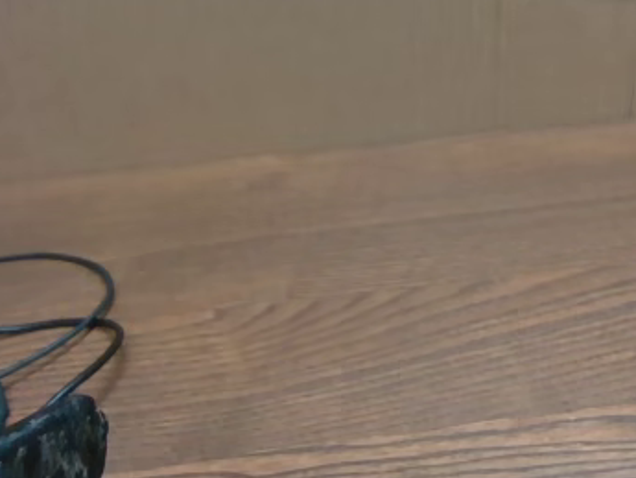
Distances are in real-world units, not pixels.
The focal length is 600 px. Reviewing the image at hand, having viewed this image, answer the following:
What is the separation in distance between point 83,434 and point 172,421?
0.252 metres

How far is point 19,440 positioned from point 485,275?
1.157ft

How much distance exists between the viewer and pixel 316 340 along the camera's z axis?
37.2 cm

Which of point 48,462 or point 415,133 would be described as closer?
point 48,462

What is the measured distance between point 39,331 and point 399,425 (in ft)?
0.834

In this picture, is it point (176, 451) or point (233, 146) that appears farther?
point (233, 146)

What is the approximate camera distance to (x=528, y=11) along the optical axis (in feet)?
1.796

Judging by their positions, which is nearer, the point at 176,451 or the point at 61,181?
the point at 176,451

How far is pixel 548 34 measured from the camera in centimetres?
55.7

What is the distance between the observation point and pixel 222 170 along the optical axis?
60.9cm

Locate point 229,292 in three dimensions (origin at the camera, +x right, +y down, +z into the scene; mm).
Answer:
(-59, 37, 430)

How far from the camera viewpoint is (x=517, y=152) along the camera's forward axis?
56.1cm

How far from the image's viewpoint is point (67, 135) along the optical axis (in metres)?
0.626

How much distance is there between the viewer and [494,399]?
1.012 ft

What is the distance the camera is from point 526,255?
0.415 meters

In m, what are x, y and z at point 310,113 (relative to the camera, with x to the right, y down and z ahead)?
(-0.005, -0.126, 0.604)

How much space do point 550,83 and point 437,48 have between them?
12.3 centimetres
